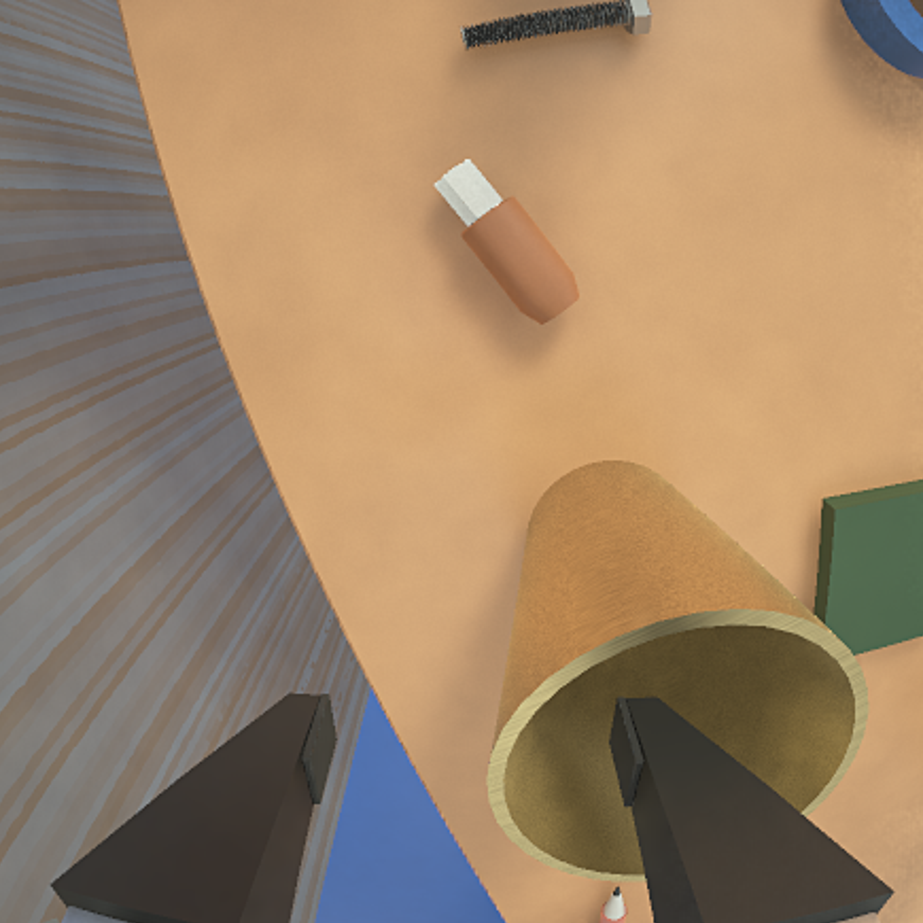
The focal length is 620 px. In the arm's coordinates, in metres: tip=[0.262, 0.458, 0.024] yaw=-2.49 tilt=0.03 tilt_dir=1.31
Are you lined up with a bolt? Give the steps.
Bolt: at (561, 22)
Going straight down, the gripper lands at: (482, 519)
Offset right in the image ≈ 0.018 m
Offset up in the image ≈ 0.149 m
Image right, in the arm's axes = (cos(yaw), sin(yaw)) = (cos(-2.49), sin(-2.49)) = (-0.795, -0.606)
Image up, in the arm's axes = (-sin(yaw), cos(yaw)) = (0.606, -0.795)
Move = offset right × image right + offset up × image up = 0.018 × (-0.795, -0.606) + 0.149 × (0.606, -0.795) = (0.076, -0.129) m
New position = tip + move = (0.262, 0.458) + (0.076, -0.129) = (0.338, 0.329) m
Distance to move = √(0.076² + (-0.129)²) = 0.150 m
Lined up (within 0.02 m)? 0.150 ≥ 0.02, so no
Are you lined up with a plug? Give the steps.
Plug: at (510, 245)
Going straight down, the gripper lands at: (482, 519)
Offset right in the image ≈ 0.006 m
Offset up in the image ≈ 0.084 m
Image right, in the arm's axes = (cos(yaw), sin(yaw)) = (cos(-2.49), sin(-2.49)) = (-0.795, -0.606)
Image up, in the arm's axes = (-sin(yaw), cos(yaw)) = (0.606, -0.795)
Move = offset right × image right + offset up × image up = 0.006 × (-0.795, -0.606) + 0.084 × (0.606, -0.795) = (0.046, -0.070) m
New position = tip + move = (0.262, 0.458) + (0.046, -0.070) = (0.308, 0.388) m
Distance to move = √(0.046² + (-0.070)²) = 0.084 m
Lined up (within 0.02 m)? 0.084 ≥ 0.02, so no
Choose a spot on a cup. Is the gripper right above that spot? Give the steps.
Cup: at (722, 680)
Going straight down, the gripper lands at: (482, 519)
Offset right in the image ≈ 0.066 m
Offset up in the image ≈ -0.021 m
Image right, in the arm's axes = (cos(yaw), sin(yaw)) = (cos(-2.49), sin(-2.49)) = (-0.795, -0.606)
Image up, in the arm's axes = (-sin(yaw), cos(yaw)) = (0.606, -0.795)
Move = offset right × image right + offset up × image up = 0.066 × (-0.795, -0.606) + (-0.021) × (0.606, -0.795) = (-0.065, -0.023) m
New position = tip + move = (0.262, 0.458) + (-0.065, -0.023) = (0.197, 0.435) m
Distance to move = √((-0.065)² + (-0.023)²) = 0.069 m
Lined up (within 0.02 m)? 0.069 ≥ 0.02, so no
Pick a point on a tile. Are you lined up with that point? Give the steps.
Tile: at (894, 559)
Going straight down, the gripper lands at: (482, 519)
Offset right in the image ≈ 0.148 m
Offset up in the image ≈ -0.009 m
Image right, in the arm's axes = (cos(yaw), sin(yaw)) = (cos(-2.49), sin(-2.49)) = (-0.795, -0.606)
Image up, in the arm's axes = (-sin(yaw), cos(yaw)) = (0.606, -0.795)
Move = offset right × image right + offset up × image up = 0.148 × (-0.795, -0.606) + (-0.009) × (0.606, -0.795) = (-0.123, -0.083) m
New position = tip + move = (0.262, 0.458) + (-0.123, -0.083) = (0.139, 0.375) m
Distance to move = √((-0.123)² + (-0.083)²) = 0.148 m
Lined up (within 0.02 m)? 0.148 ≥ 0.02, so no
